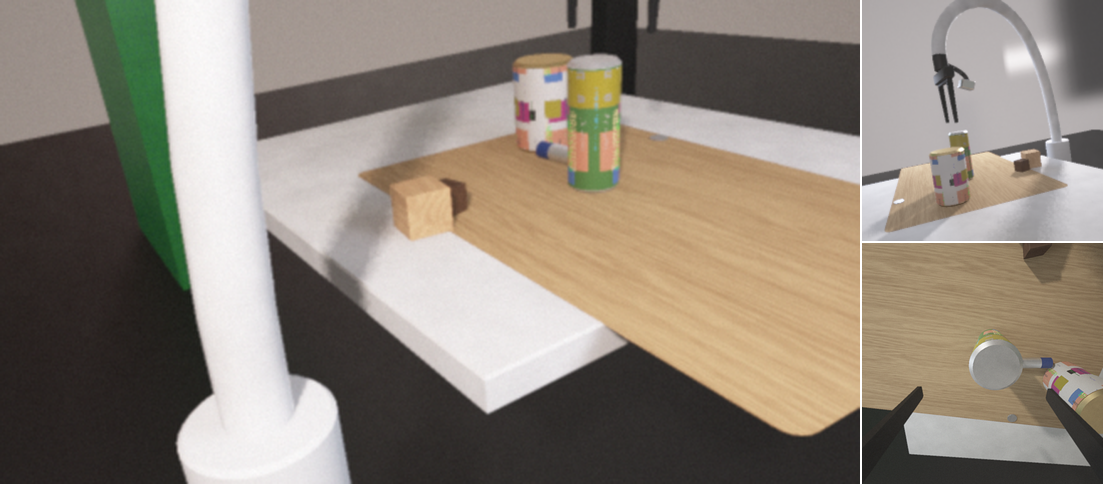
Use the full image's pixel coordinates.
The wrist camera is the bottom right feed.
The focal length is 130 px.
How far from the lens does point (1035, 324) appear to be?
23.4cm

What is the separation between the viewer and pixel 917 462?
1.407 meters

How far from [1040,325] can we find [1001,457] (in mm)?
355

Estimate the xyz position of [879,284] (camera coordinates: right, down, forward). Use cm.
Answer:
(-17.6, -13.7, 21.9)

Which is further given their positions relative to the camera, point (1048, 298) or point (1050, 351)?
point (1050, 351)

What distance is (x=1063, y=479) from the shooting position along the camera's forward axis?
56.57 inches

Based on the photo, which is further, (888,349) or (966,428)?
(966,428)

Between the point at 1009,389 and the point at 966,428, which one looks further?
the point at 966,428

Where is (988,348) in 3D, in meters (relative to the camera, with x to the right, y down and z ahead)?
(0.005, -0.013, 0.116)

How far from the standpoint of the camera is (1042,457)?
349mm

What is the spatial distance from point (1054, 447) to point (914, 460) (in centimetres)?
165.6

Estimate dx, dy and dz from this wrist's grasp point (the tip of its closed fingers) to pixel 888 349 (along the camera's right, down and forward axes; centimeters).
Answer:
(-19.1, -5.0, 15.8)

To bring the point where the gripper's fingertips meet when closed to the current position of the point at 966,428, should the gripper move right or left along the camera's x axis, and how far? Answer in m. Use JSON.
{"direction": "left", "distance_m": 0.042}

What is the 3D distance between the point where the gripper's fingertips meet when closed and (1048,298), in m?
0.212

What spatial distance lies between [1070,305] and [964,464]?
171.4 cm

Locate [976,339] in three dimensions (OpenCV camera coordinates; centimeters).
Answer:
(-1.2, -4.7, 24.6)

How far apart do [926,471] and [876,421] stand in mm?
798

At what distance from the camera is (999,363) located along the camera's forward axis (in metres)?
0.120

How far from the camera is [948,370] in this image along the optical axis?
27.0cm

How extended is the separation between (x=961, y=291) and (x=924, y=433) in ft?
1.129

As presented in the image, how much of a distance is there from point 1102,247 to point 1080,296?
6.8 centimetres

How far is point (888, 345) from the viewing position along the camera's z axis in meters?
0.255

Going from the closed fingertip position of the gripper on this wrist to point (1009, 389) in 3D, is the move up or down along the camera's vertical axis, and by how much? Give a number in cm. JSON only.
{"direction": "down", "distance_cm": 3.4}

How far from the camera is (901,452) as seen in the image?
1.362 m

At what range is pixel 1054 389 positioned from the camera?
8.68 inches
